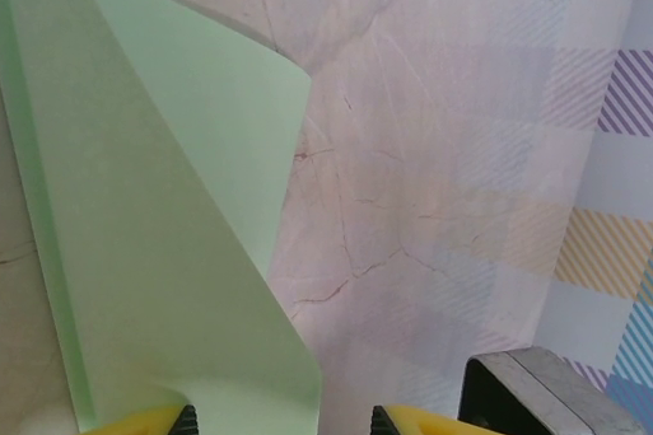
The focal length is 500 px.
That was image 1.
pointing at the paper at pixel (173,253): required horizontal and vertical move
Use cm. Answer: 2.0 cm to the left; 3.0 cm up
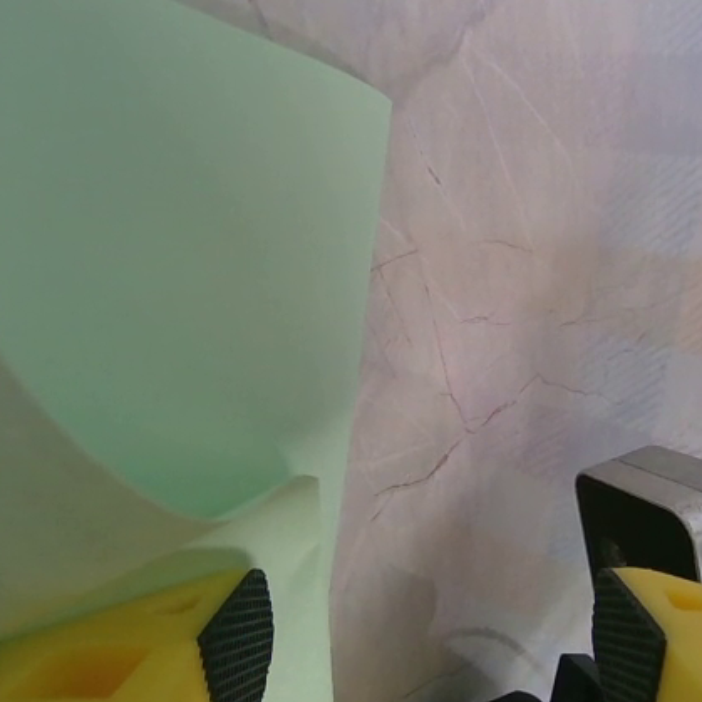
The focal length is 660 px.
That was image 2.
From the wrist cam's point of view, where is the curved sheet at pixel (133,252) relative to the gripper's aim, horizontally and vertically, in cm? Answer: 3.3 cm to the left; 5.0 cm up
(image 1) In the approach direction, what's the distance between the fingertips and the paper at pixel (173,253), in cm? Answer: Approximately 1.5 cm
